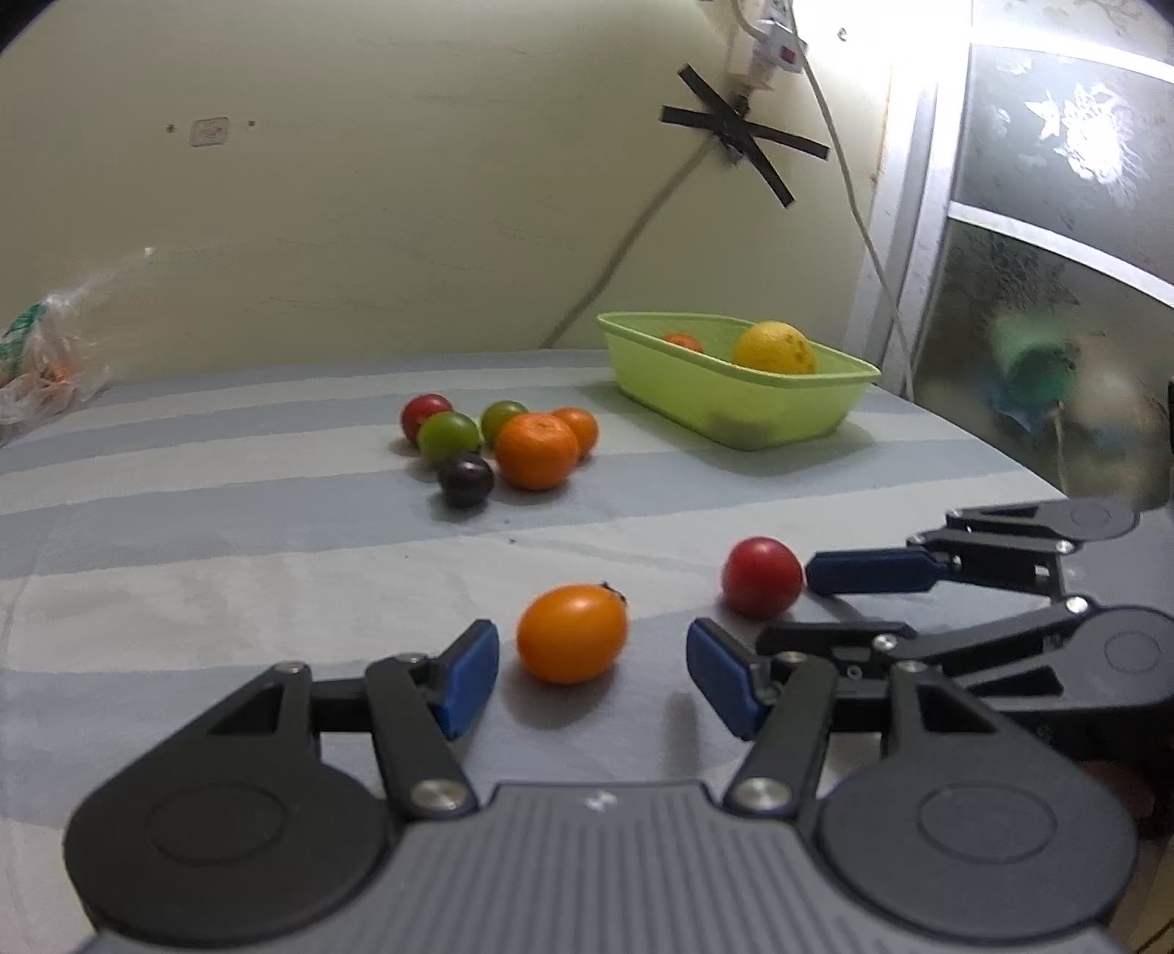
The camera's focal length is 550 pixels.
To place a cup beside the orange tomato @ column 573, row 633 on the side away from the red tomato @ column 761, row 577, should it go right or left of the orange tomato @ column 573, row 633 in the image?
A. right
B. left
B. left
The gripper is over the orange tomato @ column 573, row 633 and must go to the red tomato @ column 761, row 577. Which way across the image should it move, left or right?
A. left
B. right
B. right
